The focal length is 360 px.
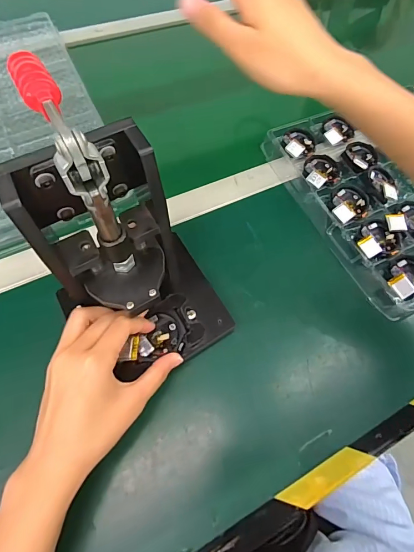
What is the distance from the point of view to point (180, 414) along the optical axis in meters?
0.360

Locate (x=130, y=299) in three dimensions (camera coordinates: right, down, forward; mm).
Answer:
(-61, 14, 307)

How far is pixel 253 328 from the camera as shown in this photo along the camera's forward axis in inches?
15.33

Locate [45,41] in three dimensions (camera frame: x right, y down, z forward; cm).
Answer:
(-28.1, -40.8, 56.5)

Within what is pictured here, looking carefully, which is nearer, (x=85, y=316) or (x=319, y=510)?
(x=85, y=316)

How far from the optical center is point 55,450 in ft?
0.914

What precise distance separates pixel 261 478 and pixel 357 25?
40.13 inches

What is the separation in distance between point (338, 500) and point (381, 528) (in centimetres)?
4.9

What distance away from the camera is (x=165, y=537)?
0.329 meters

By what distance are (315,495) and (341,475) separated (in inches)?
1.11

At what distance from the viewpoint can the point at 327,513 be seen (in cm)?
46.3

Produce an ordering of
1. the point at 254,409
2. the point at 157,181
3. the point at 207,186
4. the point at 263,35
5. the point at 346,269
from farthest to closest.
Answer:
the point at 207,186
the point at 346,269
the point at 254,409
the point at 157,181
the point at 263,35

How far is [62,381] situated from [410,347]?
0.394m

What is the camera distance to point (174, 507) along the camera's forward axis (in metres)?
0.336

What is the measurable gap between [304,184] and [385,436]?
285mm

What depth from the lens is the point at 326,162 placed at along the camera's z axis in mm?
468

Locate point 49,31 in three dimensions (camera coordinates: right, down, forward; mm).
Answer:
(-276, -431, 567)

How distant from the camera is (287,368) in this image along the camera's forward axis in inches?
14.60

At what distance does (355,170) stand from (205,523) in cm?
41.1

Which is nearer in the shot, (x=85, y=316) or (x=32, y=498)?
(x=32, y=498)

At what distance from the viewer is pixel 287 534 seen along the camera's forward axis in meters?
0.420

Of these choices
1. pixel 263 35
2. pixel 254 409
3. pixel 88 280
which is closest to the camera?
pixel 263 35

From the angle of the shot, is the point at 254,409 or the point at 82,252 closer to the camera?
the point at 82,252
